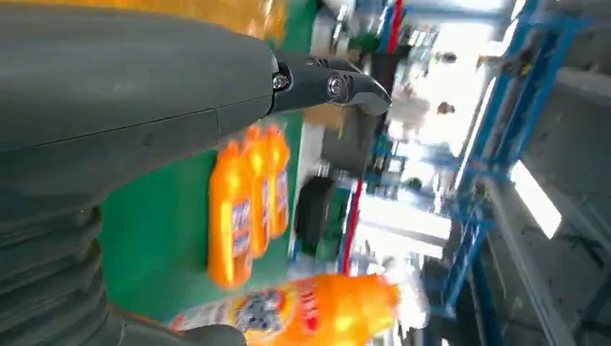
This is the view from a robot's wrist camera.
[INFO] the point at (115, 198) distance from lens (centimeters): 35.0
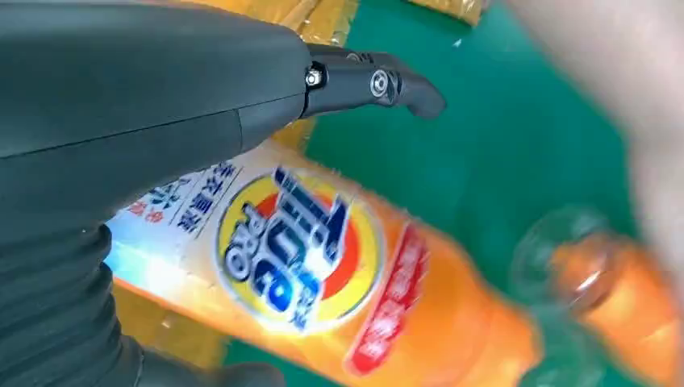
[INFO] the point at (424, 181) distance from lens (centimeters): 21.1
